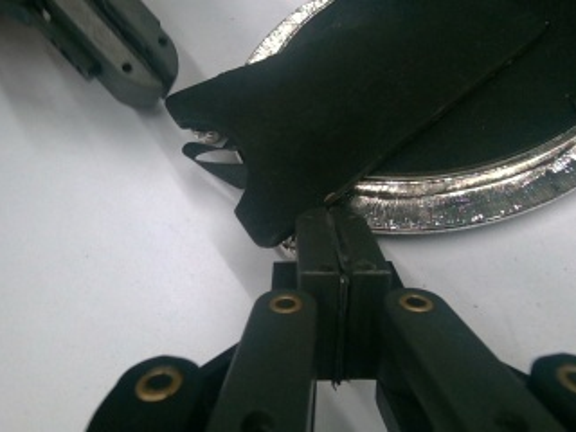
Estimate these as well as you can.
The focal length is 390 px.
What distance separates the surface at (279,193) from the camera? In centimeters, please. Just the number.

9.6

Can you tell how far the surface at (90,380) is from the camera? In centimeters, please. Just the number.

10.5

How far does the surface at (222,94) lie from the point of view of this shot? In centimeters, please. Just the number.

12.2

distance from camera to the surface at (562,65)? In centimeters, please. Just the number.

12.8

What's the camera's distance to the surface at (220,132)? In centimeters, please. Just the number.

11.1

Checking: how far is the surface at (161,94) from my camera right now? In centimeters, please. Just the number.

13.0

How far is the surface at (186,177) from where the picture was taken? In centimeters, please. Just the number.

13.5

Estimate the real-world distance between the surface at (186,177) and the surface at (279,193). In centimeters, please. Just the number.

5.2

